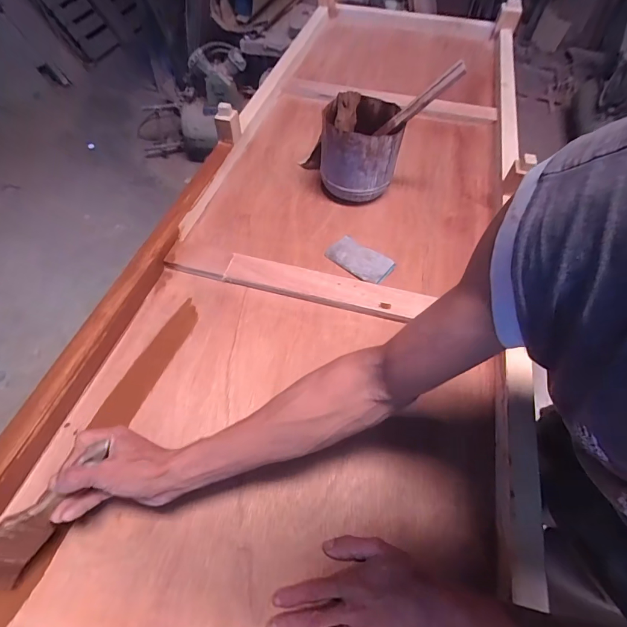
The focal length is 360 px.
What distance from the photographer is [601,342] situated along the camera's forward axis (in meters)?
0.201

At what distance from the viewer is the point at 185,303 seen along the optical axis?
595 millimetres

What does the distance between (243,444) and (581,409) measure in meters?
0.288

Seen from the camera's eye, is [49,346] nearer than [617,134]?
No

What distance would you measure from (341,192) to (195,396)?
464 mm

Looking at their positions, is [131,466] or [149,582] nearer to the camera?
[131,466]

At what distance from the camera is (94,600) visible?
38.4cm

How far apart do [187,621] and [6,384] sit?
6.086 ft

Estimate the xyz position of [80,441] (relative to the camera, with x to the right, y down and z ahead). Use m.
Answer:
(-0.250, 0.137, 0.392)

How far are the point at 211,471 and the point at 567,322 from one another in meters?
0.336

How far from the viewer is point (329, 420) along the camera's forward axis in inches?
14.37

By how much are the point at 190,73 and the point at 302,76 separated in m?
1.507

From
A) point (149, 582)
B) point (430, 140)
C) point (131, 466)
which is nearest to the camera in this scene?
point (131, 466)

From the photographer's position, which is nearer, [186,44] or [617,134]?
[617,134]

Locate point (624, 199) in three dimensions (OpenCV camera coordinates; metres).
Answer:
(0.149, -0.055, 0.174)

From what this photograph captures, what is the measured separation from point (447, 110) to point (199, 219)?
0.676 m

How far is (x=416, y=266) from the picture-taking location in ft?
2.184

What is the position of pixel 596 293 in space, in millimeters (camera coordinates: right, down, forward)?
(151, -10, 194)

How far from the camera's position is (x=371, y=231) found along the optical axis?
706mm

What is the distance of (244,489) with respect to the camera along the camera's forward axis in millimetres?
451

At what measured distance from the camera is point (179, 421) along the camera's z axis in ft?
1.615

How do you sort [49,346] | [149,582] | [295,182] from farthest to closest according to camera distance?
1. [49,346]
2. [295,182]
3. [149,582]

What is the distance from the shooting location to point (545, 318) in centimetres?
22.5
